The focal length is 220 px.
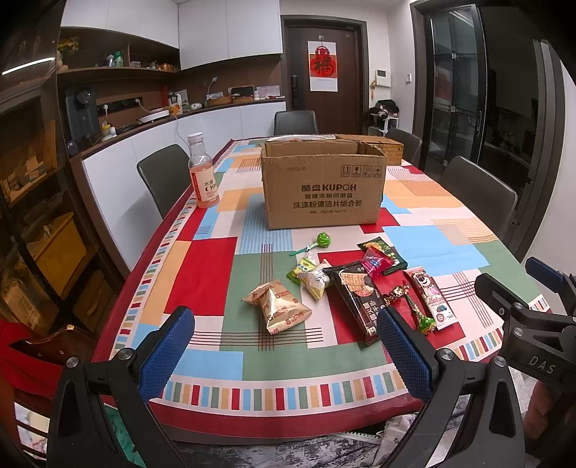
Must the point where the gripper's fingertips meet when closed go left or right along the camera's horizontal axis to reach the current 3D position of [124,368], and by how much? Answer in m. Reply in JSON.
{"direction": "left", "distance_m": 0.056}

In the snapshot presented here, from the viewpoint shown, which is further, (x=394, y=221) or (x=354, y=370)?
(x=394, y=221)

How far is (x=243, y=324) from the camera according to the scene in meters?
0.282

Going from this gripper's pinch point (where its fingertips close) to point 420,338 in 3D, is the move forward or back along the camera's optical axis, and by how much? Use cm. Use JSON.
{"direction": "back", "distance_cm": 5.7}

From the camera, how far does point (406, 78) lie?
1.537 metres

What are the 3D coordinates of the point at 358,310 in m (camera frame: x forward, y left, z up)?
(0.260, -0.092, -0.082)

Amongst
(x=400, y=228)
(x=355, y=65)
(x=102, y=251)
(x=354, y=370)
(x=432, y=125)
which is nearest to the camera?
(x=354, y=370)

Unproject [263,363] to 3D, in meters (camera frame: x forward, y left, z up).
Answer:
(0.235, 0.026, -0.141)

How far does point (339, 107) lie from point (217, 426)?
291.1cm

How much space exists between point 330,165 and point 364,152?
0.163 meters

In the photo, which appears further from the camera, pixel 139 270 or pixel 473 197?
pixel 473 197

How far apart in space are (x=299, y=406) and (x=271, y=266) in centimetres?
22.8

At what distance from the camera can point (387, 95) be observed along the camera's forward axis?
1.988 meters

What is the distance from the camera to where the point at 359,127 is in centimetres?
237.6

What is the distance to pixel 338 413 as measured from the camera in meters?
0.179

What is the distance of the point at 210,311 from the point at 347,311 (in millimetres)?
195

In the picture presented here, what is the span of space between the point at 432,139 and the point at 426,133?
0.303ft

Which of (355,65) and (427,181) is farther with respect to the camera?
(355,65)

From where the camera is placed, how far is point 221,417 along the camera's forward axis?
179mm

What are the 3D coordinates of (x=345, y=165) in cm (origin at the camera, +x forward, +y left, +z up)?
(36.5, -10.7, 14.0)

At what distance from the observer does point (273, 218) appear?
16.94 inches

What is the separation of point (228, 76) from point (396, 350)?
2.647 m

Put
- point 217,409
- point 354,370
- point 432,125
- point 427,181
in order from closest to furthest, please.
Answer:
point 217,409 → point 354,370 → point 427,181 → point 432,125

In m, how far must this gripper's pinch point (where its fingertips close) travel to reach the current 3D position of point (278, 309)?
0.139

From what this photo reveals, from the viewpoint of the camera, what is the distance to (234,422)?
175mm

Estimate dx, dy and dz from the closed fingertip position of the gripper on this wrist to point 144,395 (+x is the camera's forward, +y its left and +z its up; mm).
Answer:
(-78, 49, -18)

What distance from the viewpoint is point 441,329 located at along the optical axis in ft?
0.783
